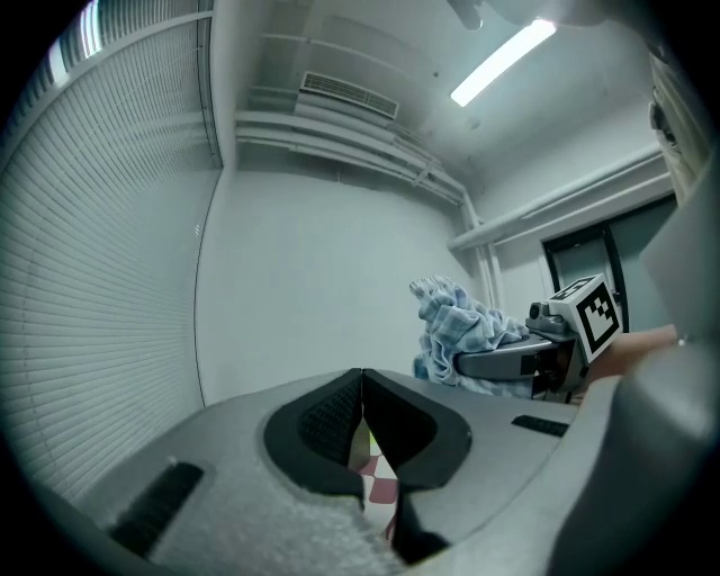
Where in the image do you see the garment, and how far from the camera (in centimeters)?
[457,332], 14.9 centimeters

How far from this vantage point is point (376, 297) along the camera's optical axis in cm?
159.4

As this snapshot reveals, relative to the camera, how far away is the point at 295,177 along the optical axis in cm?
151.9

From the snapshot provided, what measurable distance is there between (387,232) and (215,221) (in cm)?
162.7

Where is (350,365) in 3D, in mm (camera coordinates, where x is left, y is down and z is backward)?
(91, 668, -1360)

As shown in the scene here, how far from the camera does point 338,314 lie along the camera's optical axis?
1.412 meters

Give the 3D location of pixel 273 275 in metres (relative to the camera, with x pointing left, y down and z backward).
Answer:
(0.695, -0.091, -1.264)

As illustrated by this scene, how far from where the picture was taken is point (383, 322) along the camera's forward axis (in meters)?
1.566

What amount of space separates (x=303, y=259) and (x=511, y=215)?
2.255 m

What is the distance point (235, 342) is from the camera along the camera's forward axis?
1043 mm

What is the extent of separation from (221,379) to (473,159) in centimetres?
395.9

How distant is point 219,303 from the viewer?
3.439 feet

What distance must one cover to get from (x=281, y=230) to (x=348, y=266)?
674 millimetres

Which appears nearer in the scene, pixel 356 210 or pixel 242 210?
pixel 242 210

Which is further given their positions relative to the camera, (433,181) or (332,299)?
(433,181)

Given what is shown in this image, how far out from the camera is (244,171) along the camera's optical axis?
1307 mm

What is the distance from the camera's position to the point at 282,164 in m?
1.491

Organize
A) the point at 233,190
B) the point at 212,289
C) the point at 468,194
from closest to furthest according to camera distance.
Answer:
the point at 212,289
the point at 233,190
the point at 468,194
